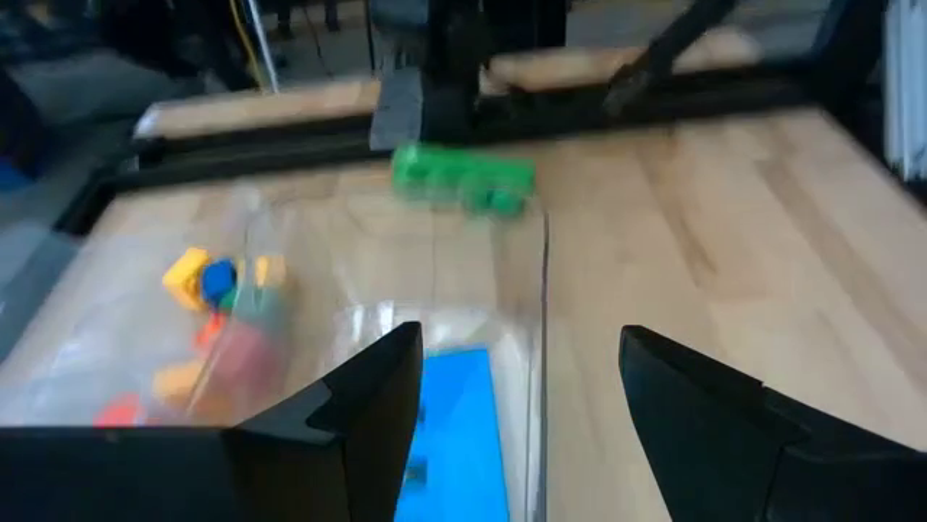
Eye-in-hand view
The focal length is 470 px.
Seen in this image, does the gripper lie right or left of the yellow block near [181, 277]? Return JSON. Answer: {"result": "right"}
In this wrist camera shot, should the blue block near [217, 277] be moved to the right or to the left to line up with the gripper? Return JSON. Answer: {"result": "right"}
